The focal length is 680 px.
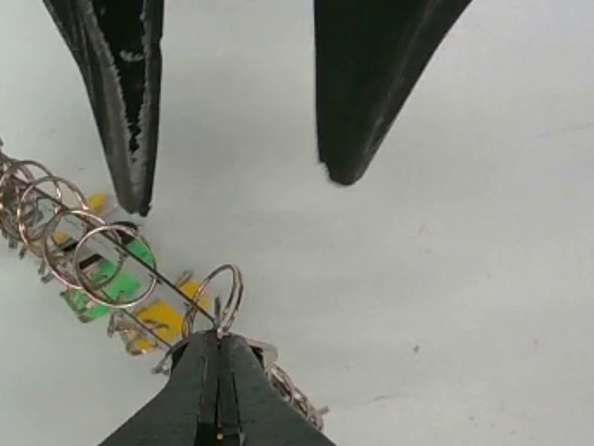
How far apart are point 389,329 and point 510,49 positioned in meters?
0.200

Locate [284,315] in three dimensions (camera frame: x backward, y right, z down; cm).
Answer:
(-37.9, -0.8, 5.2)

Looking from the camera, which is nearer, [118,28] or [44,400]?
[118,28]

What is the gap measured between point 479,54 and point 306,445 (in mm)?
405

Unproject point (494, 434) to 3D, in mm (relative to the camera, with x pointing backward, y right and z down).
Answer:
(-426, 122, 132)

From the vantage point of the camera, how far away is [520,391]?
1.435ft

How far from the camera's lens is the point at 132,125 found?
11.7 centimetres

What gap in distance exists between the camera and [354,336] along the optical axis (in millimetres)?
396

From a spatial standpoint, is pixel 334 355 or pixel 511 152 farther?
pixel 511 152

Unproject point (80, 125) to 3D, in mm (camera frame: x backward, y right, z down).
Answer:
(-343, -112, -50)

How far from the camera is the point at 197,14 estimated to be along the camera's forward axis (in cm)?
37.5

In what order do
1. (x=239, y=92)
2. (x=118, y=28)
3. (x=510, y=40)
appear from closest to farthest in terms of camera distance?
(x=118, y=28) < (x=239, y=92) < (x=510, y=40)

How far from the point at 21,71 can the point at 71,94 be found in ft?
0.088

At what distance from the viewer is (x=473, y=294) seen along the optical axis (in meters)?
0.431

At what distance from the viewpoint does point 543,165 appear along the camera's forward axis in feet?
1.512

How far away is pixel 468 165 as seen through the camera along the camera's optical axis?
43.8cm

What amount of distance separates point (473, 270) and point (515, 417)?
97 millimetres

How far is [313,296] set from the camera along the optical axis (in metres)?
0.387

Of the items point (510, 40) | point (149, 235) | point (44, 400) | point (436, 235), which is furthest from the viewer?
point (510, 40)

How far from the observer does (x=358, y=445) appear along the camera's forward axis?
0.389 m

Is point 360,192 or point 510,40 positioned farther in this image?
point 510,40

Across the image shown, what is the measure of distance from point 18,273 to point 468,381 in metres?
0.274
